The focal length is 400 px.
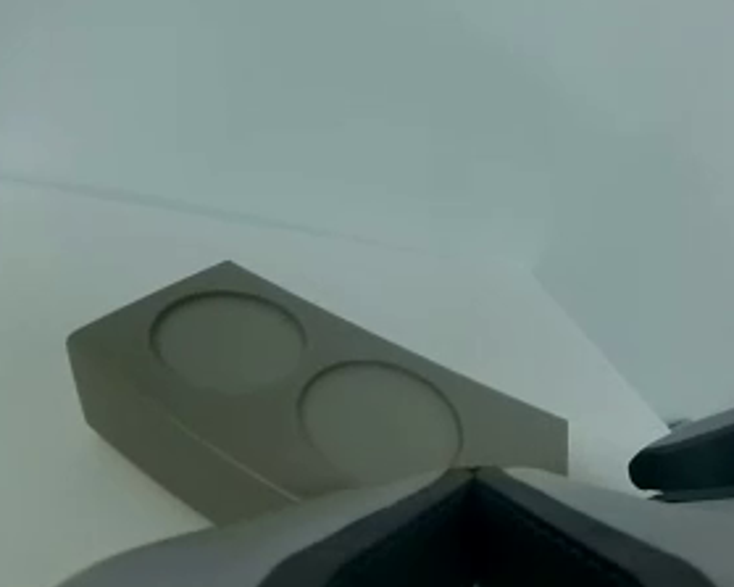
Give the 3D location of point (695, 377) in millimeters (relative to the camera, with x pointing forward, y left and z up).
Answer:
(852, -898, -252)

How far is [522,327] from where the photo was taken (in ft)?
1.41

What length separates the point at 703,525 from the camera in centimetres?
5.5

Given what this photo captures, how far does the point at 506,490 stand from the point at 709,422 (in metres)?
0.16

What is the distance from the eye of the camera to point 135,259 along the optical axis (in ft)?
1.18

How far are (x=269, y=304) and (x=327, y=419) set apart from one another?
0.09 metres

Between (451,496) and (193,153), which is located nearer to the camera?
(451,496)

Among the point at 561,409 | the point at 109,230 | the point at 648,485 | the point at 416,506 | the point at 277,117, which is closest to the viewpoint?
the point at 416,506

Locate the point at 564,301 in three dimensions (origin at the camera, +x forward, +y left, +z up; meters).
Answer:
(0.622, -0.335, -0.016)

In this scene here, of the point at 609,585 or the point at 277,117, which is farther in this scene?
the point at 277,117

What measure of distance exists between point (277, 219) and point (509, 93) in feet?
1.07

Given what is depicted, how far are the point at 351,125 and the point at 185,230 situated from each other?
0.21 m

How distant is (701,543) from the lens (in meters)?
0.05

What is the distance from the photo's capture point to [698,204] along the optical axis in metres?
0.55

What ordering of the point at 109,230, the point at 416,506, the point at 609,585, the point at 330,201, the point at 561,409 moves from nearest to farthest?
the point at 609,585 → the point at 416,506 → the point at 561,409 → the point at 109,230 → the point at 330,201

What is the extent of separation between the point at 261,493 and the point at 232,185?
0.39 m

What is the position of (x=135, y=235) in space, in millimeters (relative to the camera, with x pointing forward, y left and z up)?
(390, 234, 55)

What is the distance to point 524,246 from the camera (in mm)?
554

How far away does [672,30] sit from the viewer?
0.39m

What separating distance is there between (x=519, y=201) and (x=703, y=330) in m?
0.69

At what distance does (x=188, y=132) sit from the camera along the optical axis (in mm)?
425

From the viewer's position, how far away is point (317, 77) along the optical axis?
1.342ft
